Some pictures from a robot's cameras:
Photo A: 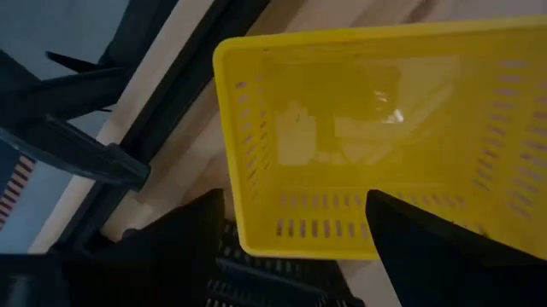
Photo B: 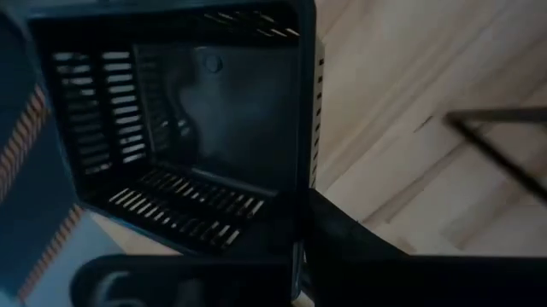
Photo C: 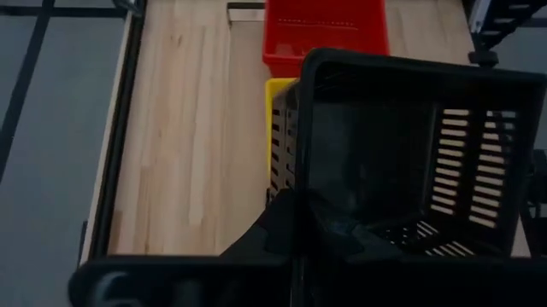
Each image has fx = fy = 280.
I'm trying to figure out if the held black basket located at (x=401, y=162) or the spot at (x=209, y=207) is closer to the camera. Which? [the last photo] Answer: The held black basket located at (x=401, y=162)
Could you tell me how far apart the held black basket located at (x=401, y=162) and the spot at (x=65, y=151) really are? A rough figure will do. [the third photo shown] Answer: About 161 cm
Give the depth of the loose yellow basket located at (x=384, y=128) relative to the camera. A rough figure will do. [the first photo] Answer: About 17 cm
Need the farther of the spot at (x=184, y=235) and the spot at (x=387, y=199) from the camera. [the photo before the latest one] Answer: The spot at (x=387, y=199)
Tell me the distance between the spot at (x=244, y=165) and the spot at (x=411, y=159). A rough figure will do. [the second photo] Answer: About 19 cm
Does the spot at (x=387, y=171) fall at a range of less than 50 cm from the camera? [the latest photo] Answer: Yes
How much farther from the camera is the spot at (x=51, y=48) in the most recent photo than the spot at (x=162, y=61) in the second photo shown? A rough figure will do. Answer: 136 cm
